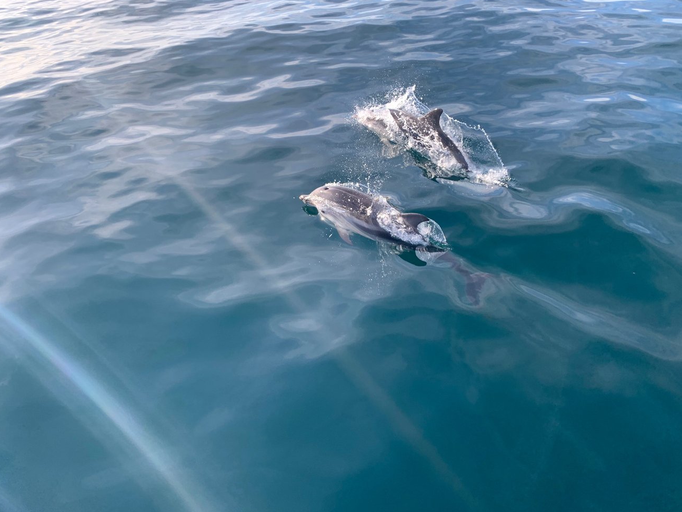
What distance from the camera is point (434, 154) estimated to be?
367 inches

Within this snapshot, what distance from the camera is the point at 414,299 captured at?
6.38 meters

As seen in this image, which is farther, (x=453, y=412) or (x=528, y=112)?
(x=528, y=112)

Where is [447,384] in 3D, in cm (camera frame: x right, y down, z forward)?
(113, 137, 532)

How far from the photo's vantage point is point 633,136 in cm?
950

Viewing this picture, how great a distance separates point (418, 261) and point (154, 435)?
3.95 metres

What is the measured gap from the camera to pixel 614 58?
13156 mm

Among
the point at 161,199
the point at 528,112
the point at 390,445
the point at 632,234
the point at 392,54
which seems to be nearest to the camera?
the point at 390,445

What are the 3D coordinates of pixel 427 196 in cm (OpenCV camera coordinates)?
(142, -97, 820)

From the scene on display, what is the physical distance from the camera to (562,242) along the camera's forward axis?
7.07m

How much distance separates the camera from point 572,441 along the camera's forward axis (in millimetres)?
4735

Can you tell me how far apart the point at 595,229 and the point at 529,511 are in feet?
14.5

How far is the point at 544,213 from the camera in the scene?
302 inches

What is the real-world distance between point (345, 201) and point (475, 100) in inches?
215

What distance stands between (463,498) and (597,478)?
1.22 meters

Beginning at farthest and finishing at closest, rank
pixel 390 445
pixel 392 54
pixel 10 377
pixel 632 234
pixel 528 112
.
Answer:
pixel 392 54, pixel 528 112, pixel 632 234, pixel 10 377, pixel 390 445

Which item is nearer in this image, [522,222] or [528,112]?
[522,222]

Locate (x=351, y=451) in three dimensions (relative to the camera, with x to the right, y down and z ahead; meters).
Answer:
(0.10, 1.87, 4.80)

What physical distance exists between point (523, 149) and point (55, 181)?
8.68m

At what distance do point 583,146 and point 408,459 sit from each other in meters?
7.24

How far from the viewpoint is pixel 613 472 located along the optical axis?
4.47 m

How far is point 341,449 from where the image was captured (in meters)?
4.82

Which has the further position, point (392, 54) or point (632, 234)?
point (392, 54)
